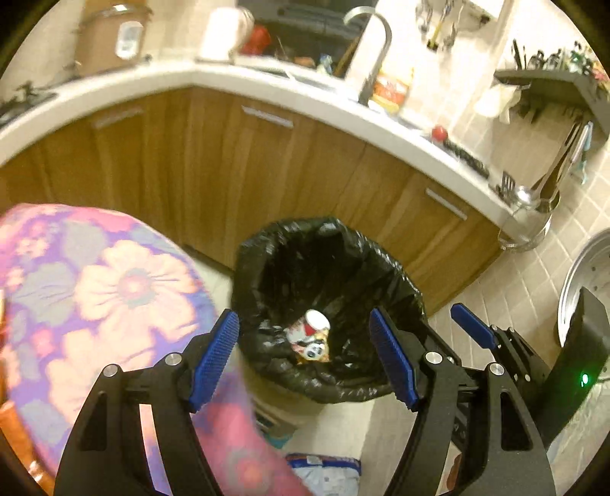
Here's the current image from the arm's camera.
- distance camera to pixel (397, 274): 14.5 in.
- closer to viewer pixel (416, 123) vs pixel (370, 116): Pixel (370, 116).
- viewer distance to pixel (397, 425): 24.2 in.
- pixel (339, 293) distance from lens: 17.3 in.
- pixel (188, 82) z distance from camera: 18.3 in.
